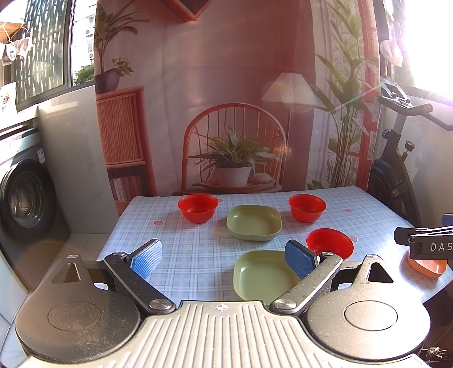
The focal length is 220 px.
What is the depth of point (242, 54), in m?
0.608
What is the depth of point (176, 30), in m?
0.546
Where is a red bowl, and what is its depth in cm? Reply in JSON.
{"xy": [305, 205], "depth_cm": 61.1}
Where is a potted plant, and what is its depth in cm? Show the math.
Position in the image: (233, 156)
Opposite edges: (213, 137), (249, 174)
Size in the image = √((249 − 213)² + (174 − 137)²) = 52 px
Actual size ≈ 19.6 cm
Depth = focal length × actual size ÷ size in the image = 220 × 19.6 ÷ 52 = 82.9 cm
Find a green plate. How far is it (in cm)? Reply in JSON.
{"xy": [247, 221], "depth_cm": 57.5}
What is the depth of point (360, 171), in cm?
85.3
